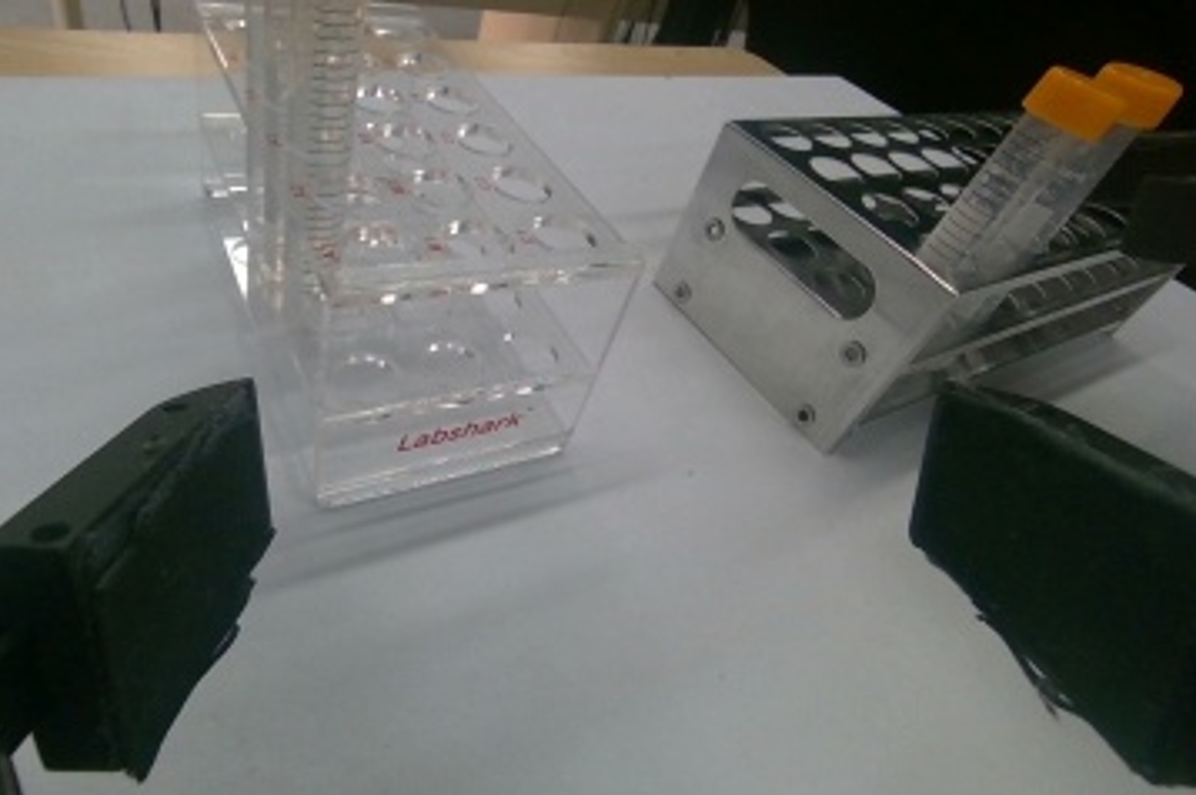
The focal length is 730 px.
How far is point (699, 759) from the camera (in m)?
0.17
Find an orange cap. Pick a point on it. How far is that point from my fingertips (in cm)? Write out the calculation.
Where the fingertips would meet: pixel (578, 413), depth ≈ 11.2 cm
Orange cap: pixel (1067, 101), depth ≈ 18.5 cm
Forward = object depth - fingertip depth = 18.5 - 11.2 = 7.3 cm
Right of the fingertips ≈ 13.3 cm
Down from the fingertips ≈ -7.9 cm
Distance = √(forward² + right² + down²) = √(7.3² + 13.3² + (-7.9)²) = 17.1 cm
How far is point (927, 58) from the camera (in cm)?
111.8
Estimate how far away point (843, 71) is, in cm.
126.2
